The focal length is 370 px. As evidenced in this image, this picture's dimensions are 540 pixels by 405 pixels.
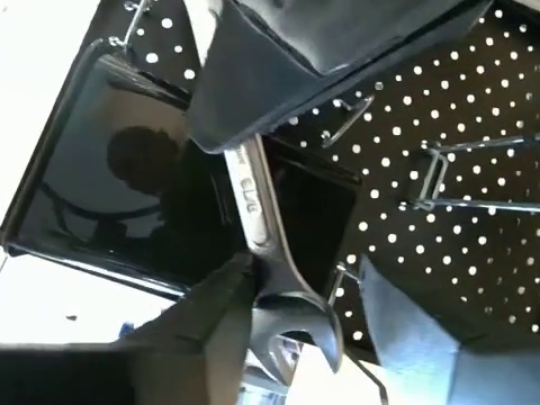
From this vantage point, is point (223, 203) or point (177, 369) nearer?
point (177, 369)

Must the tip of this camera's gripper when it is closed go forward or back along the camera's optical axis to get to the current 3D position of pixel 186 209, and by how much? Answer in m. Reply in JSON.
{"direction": "forward", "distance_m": 0.055}

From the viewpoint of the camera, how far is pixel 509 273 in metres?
0.29

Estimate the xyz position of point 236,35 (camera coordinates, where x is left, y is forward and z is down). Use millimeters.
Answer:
(7, 76, -35)

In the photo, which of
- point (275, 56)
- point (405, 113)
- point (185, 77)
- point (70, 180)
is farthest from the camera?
point (405, 113)

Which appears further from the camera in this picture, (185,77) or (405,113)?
(405,113)

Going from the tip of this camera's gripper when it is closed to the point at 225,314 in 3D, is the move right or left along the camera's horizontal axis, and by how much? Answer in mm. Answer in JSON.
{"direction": "left", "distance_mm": 21}

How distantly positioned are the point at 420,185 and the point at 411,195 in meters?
0.01

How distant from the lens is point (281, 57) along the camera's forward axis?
73 mm

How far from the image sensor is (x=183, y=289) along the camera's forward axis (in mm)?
166

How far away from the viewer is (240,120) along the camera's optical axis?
0.288 feet

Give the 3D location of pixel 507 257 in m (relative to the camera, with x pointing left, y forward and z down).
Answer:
(-0.197, 0.293, 0.045)

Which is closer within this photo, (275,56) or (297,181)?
(275,56)

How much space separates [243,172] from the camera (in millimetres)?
101

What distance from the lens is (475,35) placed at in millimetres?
283

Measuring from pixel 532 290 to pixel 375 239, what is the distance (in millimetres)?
155

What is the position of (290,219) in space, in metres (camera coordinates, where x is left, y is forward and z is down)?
(-0.009, 0.165, 0.008)

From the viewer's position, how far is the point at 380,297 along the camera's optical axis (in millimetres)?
89

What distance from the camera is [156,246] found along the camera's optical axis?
0.16 m

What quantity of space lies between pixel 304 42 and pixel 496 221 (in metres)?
0.29

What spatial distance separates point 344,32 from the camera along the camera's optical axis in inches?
2.60

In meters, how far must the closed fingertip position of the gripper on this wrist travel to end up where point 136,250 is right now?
0.09

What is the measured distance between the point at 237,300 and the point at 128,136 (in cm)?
10.9

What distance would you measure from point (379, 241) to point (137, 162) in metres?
0.18

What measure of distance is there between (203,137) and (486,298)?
0.29 metres

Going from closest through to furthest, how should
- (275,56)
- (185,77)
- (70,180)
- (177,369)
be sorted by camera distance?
1. (177,369)
2. (275,56)
3. (70,180)
4. (185,77)

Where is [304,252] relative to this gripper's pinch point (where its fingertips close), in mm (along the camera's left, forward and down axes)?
(-2, 57, 3)
